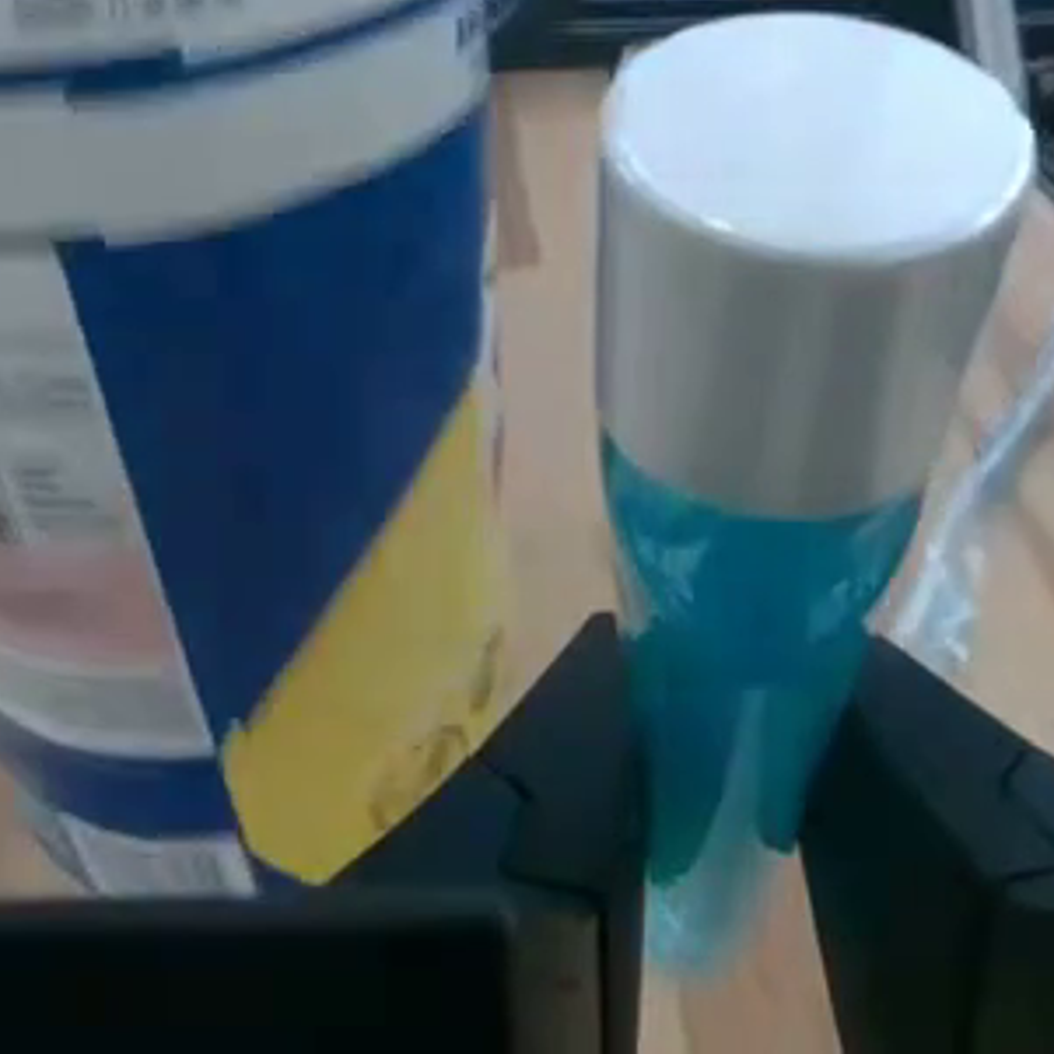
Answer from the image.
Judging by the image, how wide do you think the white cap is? ~0.019m
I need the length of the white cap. ~0.027m
